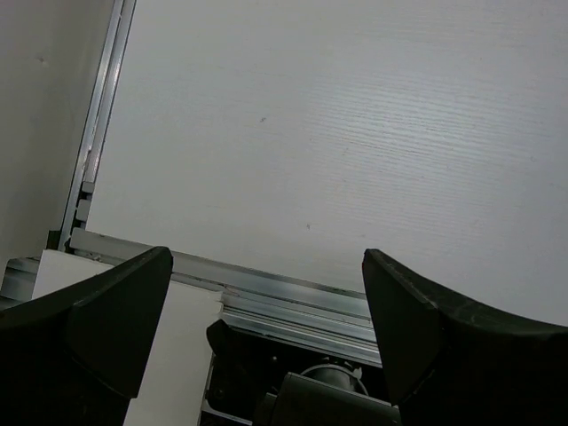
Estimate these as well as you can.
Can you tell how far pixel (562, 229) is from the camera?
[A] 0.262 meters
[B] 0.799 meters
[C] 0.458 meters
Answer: A
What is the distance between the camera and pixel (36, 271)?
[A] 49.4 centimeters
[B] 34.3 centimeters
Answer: B
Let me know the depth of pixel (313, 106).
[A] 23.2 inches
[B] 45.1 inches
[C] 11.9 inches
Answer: C
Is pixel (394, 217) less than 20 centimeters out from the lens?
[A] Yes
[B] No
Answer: B
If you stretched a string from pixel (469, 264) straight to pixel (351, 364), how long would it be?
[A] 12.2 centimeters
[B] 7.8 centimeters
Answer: A
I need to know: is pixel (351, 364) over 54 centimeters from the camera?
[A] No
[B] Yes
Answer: A
